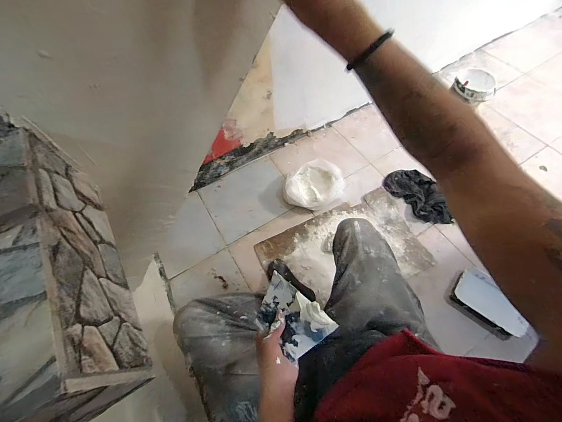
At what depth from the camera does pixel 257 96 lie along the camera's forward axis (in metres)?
1.010

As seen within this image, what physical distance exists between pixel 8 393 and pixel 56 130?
274 millimetres

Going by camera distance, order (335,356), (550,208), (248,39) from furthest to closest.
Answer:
(335,356) → (248,39) → (550,208)

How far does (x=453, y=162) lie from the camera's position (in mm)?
288

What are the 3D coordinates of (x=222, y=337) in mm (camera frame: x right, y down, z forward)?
(-132, 283, 558)

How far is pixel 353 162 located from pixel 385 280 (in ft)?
2.560

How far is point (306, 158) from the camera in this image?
1272 millimetres

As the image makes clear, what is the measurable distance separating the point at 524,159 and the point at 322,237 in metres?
1.108

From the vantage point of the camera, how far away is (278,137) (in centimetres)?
125.2

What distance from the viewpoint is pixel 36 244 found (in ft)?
0.691

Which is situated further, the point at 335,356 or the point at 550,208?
the point at 335,356

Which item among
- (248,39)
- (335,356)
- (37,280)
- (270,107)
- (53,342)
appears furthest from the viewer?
(270,107)

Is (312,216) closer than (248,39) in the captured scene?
No

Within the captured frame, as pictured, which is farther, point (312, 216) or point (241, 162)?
point (241, 162)

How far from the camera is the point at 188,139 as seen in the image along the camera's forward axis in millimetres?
437

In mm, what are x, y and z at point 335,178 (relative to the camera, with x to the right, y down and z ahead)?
(244, -147, 1117)

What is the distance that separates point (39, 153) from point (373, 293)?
0.605 metres

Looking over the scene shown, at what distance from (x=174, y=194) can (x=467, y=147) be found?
19.06 inches

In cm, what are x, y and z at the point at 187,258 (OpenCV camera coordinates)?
(-39.8, 20.2, 106.6)

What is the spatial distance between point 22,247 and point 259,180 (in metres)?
1.041

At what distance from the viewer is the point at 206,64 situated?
33.8 cm

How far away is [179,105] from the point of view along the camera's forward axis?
1.244ft

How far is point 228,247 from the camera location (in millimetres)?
1084
